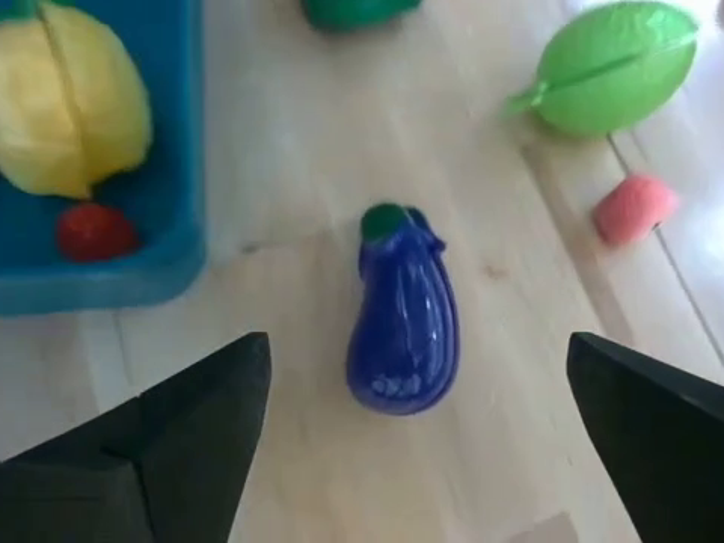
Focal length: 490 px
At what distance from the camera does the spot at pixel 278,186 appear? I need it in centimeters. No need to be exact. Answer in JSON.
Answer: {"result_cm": 19}
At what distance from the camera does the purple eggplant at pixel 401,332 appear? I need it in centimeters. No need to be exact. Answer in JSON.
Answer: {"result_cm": 15}
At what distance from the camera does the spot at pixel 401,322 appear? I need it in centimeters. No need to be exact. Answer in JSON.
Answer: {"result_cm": 15}
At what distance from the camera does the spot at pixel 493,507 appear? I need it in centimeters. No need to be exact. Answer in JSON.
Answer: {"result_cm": 17}
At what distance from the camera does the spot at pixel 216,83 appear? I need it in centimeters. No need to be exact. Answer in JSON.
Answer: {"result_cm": 20}
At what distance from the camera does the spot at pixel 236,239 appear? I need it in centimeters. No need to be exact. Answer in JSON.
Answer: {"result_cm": 18}
